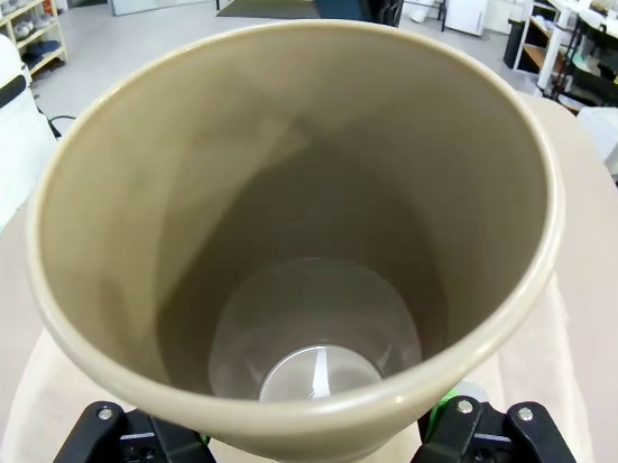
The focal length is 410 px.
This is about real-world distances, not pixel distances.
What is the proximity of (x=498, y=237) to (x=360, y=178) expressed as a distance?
0.172 feet

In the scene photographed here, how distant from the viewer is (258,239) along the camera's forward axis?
141mm

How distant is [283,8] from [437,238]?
373.0 cm

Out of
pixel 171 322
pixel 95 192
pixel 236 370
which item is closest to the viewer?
pixel 95 192

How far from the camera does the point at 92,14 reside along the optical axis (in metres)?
3.47

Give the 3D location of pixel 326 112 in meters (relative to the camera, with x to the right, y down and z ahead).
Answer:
(0.005, -0.035, 0.117)

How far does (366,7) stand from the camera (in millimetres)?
187

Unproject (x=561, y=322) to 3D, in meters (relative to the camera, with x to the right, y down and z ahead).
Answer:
(0.182, 0.066, 0.249)

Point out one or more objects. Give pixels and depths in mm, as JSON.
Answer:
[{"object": "grey floor", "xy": [117, 37], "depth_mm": 2875}]

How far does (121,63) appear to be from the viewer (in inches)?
97.97

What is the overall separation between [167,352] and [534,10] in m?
3.22

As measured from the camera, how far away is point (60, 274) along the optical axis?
68mm

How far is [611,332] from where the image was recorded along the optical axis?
0.24 m

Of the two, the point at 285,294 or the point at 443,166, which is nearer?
the point at 443,166

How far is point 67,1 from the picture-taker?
358.5 cm

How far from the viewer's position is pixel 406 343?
0.15 m

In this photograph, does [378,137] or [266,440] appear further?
[378,137]

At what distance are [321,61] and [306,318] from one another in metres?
0.10
